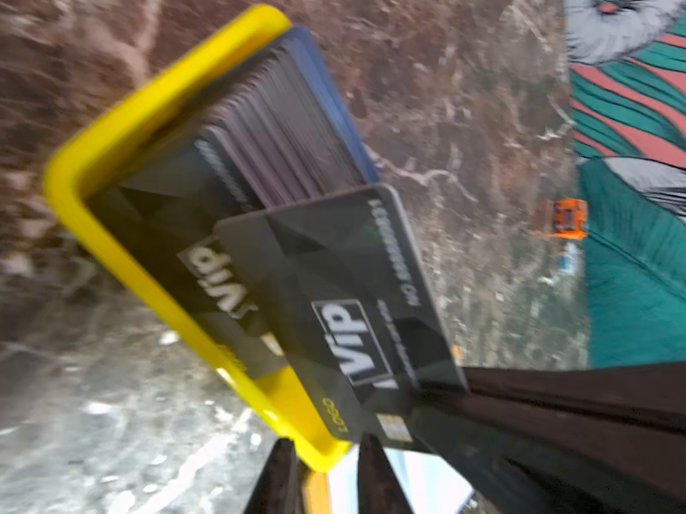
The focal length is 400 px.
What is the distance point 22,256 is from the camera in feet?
0.368

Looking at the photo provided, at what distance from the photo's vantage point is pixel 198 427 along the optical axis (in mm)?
155

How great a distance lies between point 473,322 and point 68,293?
0.289m

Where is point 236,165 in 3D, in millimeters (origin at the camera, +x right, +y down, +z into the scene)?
(-31, -25, 112)

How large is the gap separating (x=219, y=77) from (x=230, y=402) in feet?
0.385

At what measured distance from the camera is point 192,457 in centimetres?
15.4

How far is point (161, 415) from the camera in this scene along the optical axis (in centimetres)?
14.4

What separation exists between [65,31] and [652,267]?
2.482 ft

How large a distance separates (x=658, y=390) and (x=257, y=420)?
14.0 centimetres

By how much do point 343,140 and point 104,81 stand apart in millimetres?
84

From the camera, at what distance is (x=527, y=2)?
1.501 ft

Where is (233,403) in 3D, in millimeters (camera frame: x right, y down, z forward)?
(-45, 55, 167)

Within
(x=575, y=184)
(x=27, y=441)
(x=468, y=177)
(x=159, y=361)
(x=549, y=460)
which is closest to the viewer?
(x=549, y=460)

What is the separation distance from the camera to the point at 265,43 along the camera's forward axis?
0.128 m

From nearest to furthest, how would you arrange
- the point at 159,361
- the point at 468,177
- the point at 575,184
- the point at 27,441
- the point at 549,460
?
the point at 549,460, the point at 27,441, the point at 159,361, the point at 468,177, the point at 575,184

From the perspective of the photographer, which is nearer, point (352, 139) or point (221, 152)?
point (221, 152)

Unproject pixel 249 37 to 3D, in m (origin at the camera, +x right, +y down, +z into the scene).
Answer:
(-0.030, -0.066, 0.123)

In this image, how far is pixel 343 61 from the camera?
0.711 ft

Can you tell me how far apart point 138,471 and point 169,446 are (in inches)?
0.47

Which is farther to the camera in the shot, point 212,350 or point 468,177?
point 468,177

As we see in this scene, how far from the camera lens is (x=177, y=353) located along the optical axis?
5.84 inches

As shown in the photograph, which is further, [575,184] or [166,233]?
[575,184]

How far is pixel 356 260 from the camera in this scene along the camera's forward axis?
0.095m
